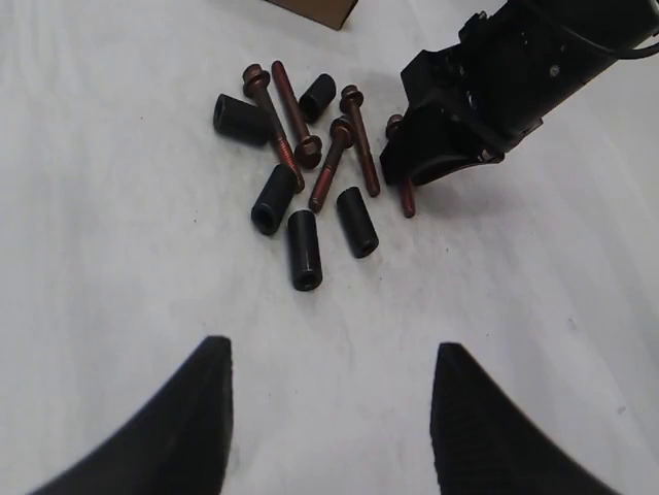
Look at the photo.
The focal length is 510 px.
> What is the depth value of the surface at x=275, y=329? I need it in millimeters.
Estimated at 232 millimeters.
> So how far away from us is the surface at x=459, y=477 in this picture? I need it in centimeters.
I'd say 9.8 centimeters.
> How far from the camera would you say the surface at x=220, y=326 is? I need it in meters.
The depth is 0.219 meters.
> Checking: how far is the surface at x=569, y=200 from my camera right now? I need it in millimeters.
Around 455 millimeters.
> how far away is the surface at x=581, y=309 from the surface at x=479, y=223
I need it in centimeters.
That's roughly 9.7 centimeters.
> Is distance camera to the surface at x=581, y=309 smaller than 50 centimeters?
Yep.
